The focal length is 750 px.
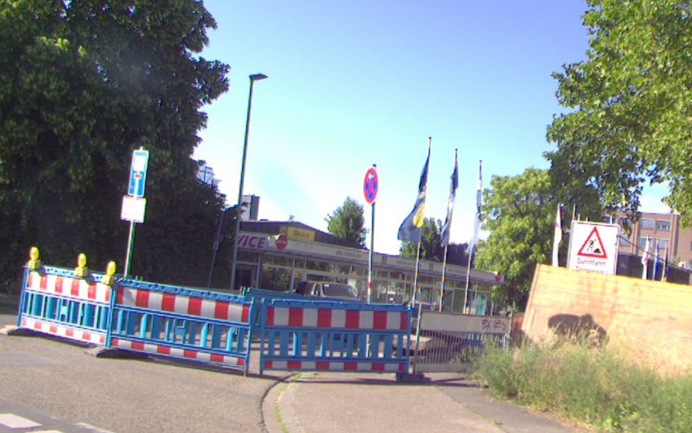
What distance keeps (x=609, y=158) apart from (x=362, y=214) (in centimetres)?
5712

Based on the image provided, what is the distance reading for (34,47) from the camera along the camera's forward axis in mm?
20444

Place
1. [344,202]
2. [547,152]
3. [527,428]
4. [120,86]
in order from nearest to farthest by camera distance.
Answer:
[527,428]
[120,86]
[547,152]
[344,202]

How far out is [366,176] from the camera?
12855 mm

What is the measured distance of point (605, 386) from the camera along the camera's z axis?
28.5 ft

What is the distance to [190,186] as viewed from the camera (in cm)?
2443

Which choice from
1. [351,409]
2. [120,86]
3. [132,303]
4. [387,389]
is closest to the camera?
[351,409]

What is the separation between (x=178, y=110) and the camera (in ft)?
77.9

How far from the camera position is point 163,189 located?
22.7m

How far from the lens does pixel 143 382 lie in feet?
30.5

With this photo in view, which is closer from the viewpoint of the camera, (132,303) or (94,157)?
(132,303)

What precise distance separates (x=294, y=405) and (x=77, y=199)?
14493 millimetres

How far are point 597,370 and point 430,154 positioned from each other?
23.2m

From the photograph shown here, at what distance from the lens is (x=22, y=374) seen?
8908 millimetres

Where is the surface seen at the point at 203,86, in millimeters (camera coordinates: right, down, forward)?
(-4188, -3700, 24212)

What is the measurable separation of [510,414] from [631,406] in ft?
4.73

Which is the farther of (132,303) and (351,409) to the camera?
(132,303)

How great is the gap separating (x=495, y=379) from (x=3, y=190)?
15.5m

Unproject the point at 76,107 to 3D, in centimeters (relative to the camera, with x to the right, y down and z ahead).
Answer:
(-675, -260, 2088)

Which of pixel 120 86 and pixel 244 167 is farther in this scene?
pixel 244 167

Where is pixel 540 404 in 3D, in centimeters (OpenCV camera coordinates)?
(244, 227, 911)

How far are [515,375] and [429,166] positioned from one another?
2276cm

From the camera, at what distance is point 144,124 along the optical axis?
22123 millimetres
